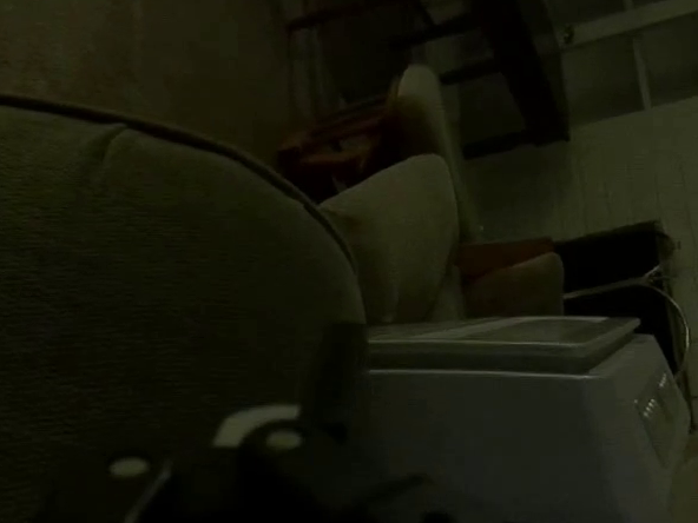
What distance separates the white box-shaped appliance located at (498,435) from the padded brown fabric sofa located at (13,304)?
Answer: 0.32 meters.
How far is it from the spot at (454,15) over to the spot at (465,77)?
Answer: 0.29 meters.
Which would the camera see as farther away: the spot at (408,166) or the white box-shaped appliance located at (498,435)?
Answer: The spot at (408,166).
